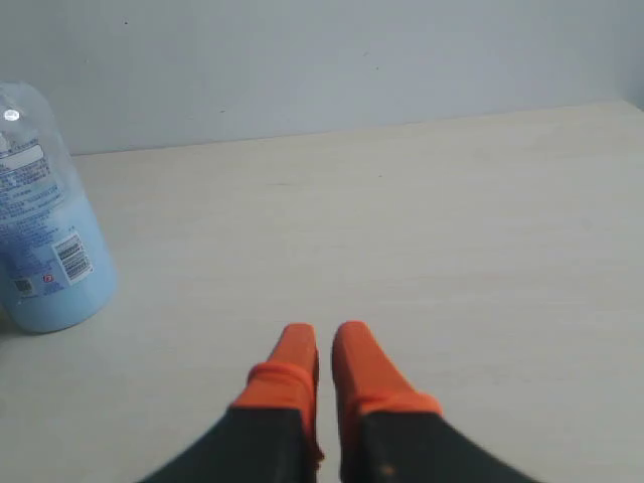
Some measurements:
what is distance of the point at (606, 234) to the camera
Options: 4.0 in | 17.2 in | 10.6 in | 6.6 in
17.2 in
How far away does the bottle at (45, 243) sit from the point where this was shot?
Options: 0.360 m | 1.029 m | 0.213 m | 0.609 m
0.360 m
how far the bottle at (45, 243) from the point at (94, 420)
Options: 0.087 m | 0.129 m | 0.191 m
0.129 m
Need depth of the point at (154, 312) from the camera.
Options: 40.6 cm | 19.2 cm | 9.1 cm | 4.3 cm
40.6 cm
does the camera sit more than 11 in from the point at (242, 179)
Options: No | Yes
Yes
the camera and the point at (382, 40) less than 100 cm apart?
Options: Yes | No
Yes
